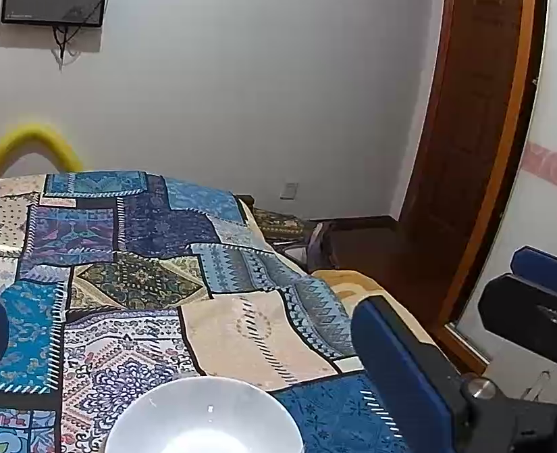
What depth would a depth sensor at the camera report for the patchwork bedspread near x=127, y=280? (Unit: meters) Roughly is fine. Leave out the unit. 0.6
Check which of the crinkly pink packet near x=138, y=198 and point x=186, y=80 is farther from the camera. Not in view
